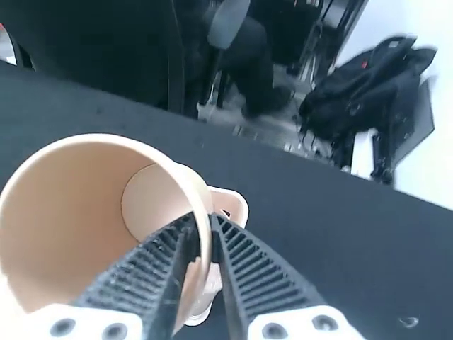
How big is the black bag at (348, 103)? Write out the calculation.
Physical size ≈ 55.8 cm
Edges: (302, 130), (434, 55)
Apparent size = √((434 − 302)² + (130 − 55)²) = 152 px
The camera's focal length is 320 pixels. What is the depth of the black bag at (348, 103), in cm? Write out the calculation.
Depth = focal length × physical size ÷ apparent size = 320 × 55.8 ÷ 152 = 117.5 cm
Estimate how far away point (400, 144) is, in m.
1.112
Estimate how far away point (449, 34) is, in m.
0.996
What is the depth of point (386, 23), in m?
1.382
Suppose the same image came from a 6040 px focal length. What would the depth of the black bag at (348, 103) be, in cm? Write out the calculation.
Depth = focal length × physical size ÷ apparent size = 6040 × 55.8 ÷ 152 = 2217.3 cm
